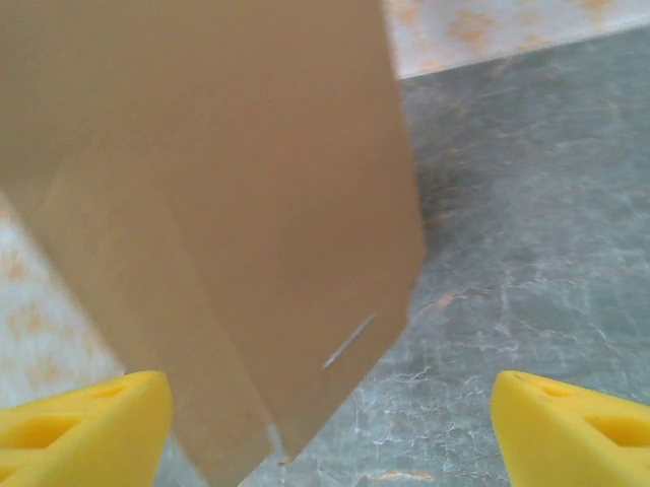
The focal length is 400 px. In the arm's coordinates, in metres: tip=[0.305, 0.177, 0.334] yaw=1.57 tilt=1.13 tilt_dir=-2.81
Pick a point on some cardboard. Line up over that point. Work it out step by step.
Cardboard: pixel (203, 194)
Going straight down, the gripper lands at: (557, 459)
Error right in the picture ~ -0.076 m
Error up in the picture ~ 0.098 m
Picture right, in the arm's axes = (cos(yaw), sin(yaw)) = (cos(1.57), sin(1.57)) = (0.001, 1.000)
Picture up, in the arm's axes = (-sin(yaw), cos(yaw)) = (-1.000, 0.001)
Move = error right * picture right + error up * picture up = -0.076 * (0.001, 1.000) + 0.098 * (-1.000, 0.001) = (-0.098, -0.076) m
New position = tip + move = (0.305, 0.177) + (-0.098, -0.076) = (0.207, 0.101) m
Length of the move = sqrt((-0.098)**2 + (-0.076)**2) = 0.124 m
Lined up already (within 0.02 m)? 0.124 >= 0.02, so no
